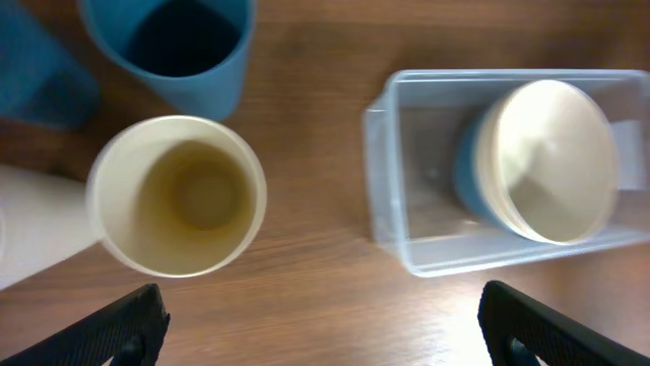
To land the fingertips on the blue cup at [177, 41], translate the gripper 13.2 centimetres left, 5.8 centimetres up and 24.6 centimetres forward.
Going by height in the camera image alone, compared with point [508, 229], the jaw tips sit lower.
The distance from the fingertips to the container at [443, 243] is 33.9 centimetres.
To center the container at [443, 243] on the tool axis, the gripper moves 14.2 centimetres right and 16.9 centimetres down.
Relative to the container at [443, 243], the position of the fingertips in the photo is lower.
